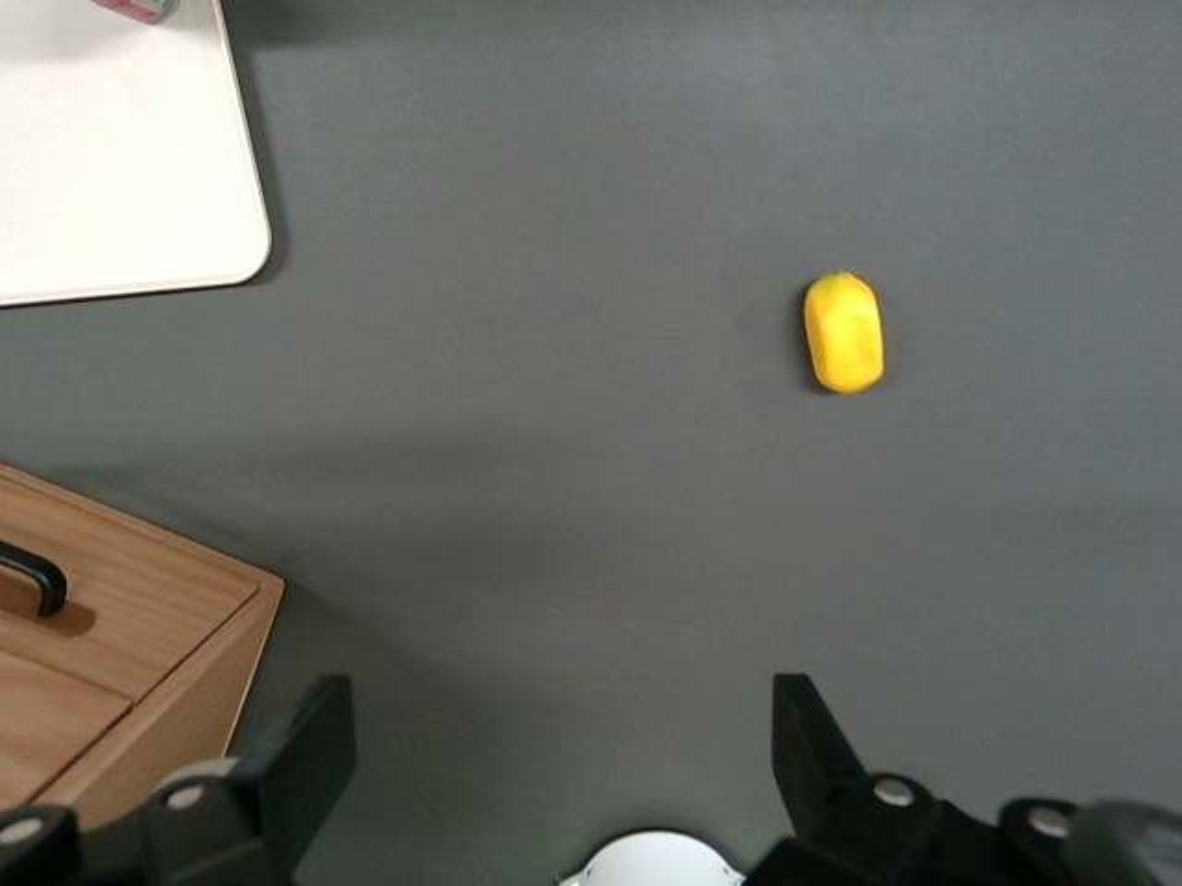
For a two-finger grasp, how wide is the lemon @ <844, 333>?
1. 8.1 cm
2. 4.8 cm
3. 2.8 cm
2
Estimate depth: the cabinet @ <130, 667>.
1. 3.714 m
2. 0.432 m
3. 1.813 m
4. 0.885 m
2
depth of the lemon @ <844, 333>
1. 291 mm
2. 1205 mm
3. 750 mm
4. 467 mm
4
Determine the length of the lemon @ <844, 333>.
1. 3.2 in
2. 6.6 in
1
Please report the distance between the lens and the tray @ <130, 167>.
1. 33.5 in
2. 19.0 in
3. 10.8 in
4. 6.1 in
2
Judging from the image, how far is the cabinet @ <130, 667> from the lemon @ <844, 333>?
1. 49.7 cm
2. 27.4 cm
1
